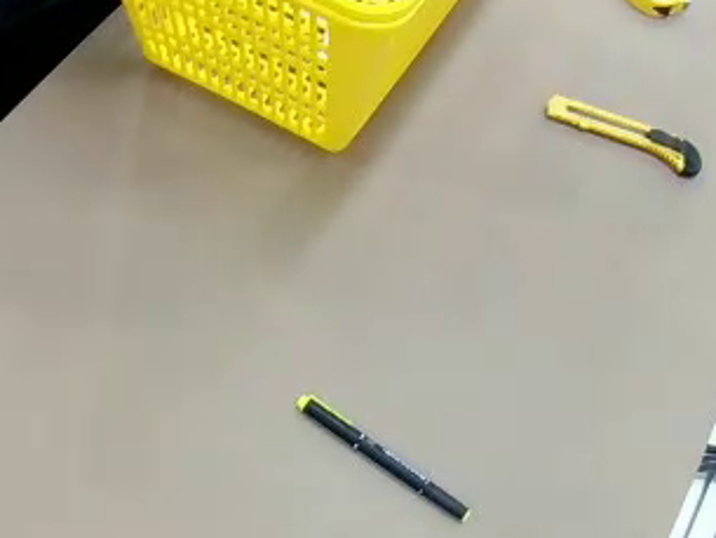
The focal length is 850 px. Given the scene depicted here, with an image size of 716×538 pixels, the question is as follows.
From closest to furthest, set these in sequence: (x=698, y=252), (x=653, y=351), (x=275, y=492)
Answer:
1. (x=275, y=492)
2. (x=653, y=351)
3. (x=698, y=252)

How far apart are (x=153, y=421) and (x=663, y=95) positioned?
0.54 meters

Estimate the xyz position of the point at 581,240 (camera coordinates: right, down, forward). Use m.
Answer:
(0.175, -0.024, 0.652)

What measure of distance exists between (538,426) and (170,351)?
0.26 meters

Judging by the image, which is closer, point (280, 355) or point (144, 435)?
point (144, 435)

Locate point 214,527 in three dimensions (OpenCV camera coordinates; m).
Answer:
(-0.087, 0.162, 0.509)

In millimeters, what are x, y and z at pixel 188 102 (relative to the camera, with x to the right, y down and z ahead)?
(-133, -136, 666)

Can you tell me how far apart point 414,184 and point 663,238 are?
0.688 ft

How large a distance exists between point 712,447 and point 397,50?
44.7 centimetres

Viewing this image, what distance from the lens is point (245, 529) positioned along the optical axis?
0.51 metres

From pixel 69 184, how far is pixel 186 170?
90 millimetres

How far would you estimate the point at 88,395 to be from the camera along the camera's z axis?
0.54 metres

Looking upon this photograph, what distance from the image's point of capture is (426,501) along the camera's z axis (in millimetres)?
536

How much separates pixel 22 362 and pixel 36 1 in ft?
1.55

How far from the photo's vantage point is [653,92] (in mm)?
745

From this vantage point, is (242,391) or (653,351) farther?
(653,351)

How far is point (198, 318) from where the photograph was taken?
57.6 centimetres

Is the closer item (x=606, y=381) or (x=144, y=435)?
(x=144, y=435)

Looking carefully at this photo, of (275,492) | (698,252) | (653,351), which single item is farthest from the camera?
(698,252)

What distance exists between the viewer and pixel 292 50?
55.0cm

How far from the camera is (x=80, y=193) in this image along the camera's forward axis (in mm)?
612

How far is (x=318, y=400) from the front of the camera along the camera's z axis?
1.829 ft

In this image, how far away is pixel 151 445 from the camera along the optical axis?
52.8 cm
